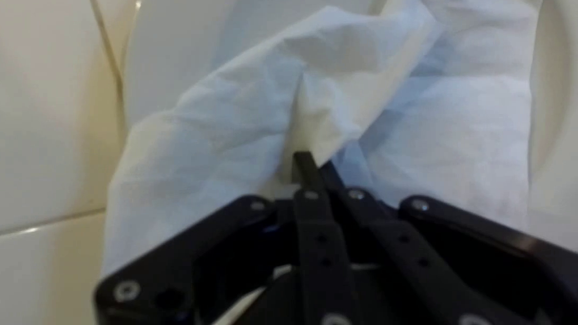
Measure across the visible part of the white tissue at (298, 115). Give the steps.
True size ≈ 17.3 cm
Opposite edges: (129, 134), (529, 90)
Apparent size = √((529 - 129)² + (134 - 90)²) = 402 px
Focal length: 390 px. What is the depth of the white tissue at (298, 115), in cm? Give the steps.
Distance from the camera = focal length · true size / apparent size = 390 · 17.3 / 402 = 16.8 cm
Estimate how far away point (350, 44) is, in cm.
15.8
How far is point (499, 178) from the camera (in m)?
0.168
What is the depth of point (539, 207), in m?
0.169
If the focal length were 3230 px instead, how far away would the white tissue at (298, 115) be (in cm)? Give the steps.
Distance from the camera = focal length · true size / apparent size = 3230 · 17.3 / 402 = 139.0 cm
